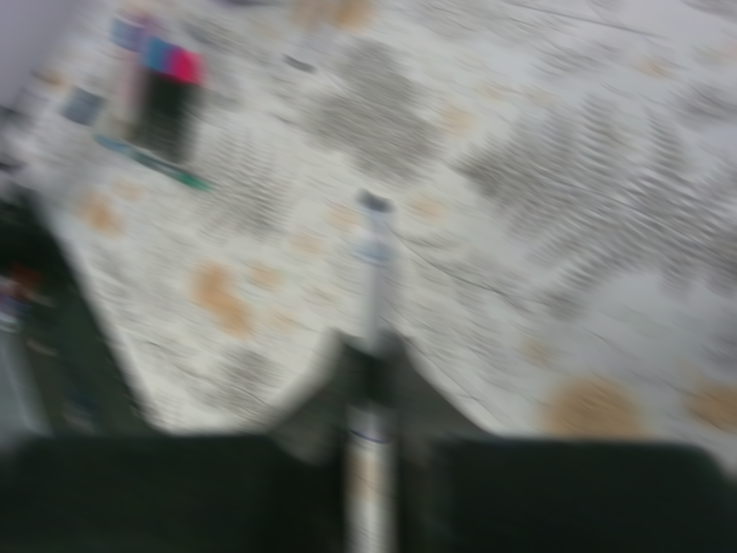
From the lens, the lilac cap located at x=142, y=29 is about 0.52 m away.
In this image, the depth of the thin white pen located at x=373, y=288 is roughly 0.11 m.
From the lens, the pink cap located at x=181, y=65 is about 0.47 m away.
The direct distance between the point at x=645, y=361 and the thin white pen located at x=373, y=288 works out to 0.18 m.
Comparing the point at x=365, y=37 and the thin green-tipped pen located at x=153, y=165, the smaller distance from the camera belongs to the point at x=365, y=37.
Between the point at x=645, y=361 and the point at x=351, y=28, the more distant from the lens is the point at x=351, y=28.
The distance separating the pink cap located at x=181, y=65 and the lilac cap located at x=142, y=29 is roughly 0.10 m.
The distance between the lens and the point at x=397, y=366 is 0.11 m.
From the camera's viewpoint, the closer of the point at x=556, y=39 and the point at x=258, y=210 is the point at x=556, y=39.
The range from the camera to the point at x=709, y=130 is 0.24 m.
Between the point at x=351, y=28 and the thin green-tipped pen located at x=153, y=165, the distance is 0.23 m.
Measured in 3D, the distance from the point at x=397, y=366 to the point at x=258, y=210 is 0.30 m.
